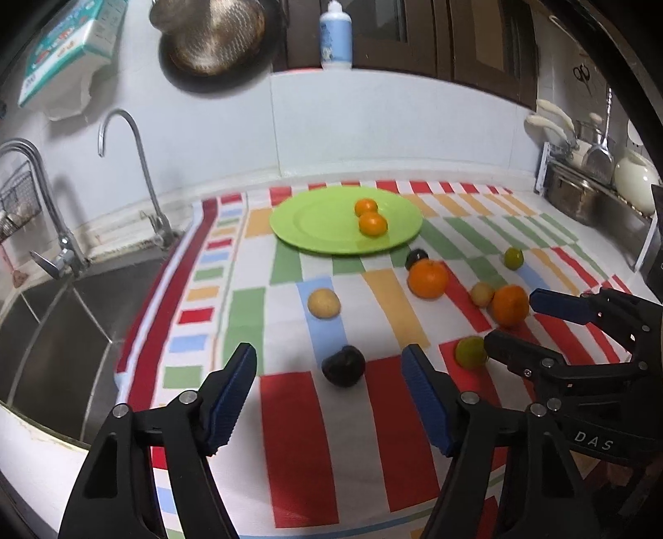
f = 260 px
Question: Who's farther from the camera here, the point at (143, 286) or the point at (314, 144)?
A: the point at (143, 286)
B: the point at (314, 144)
Answer: B

Question: The point at (481, 242) vs the point at (509, 318): is the first one nearer the camera?
A: Yes
B: No
Answer: B

Question: The point at (468, 264) is how far from the camera?
A: 12.8 cm
B: 27.8 cm
C: 60.4 cm
D: 131.1 cm
Answer: B

Question: Please report the distance between the lens and the point at (439, 457).
A: 108.0 cm
B: 25.6 cm
C: 52.6 cm
D: 12.5 cm
Answer: D

Question: Need depth of the point at (538, 321) from the camera.
A: 9.6 cm
B: 20.0 cm
Answer: B

